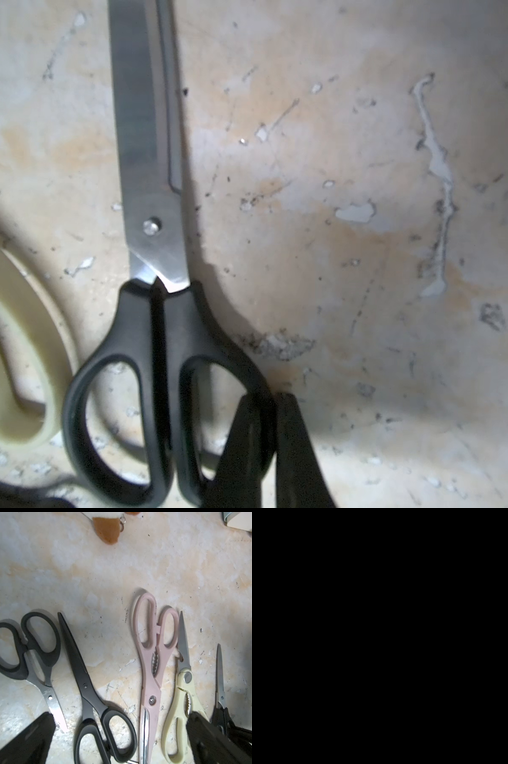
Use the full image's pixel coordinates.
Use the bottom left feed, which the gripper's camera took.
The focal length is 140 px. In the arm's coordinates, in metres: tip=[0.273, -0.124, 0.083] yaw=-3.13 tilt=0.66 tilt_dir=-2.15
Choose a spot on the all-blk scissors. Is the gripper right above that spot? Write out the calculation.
All-blk scissors: pixel (85, 686)
Where the gripper would land: (100, 690)
Offset right in the image ≈ -0.017 m
Offset up in the image ≈ 0.007 m
Image right, in the arm's axes = (cos(yaw), sin(yaw)) = (cos(-3.13), sin(-3.13)) = (-1.000, -0.012)
Image up, in the arm's axes = (-sin(yaw), cos(yaw)) = (0.012, -1.000)
Move = offset right × image right + offset up × image up = -0.017 × (-1.000, -0.012) + 0.007 × (0.012, -1.000) = (0.017, -0.007) m
New position = tip + move = (0.273, -0.124) + (0.017, -0.007) = (0.290, -0.131) m
Length of the move = √(0.017² + (-0.007)²) = 0.018 m
Lined up (within 0.02 m)? 0.018 < 0.02, so yes
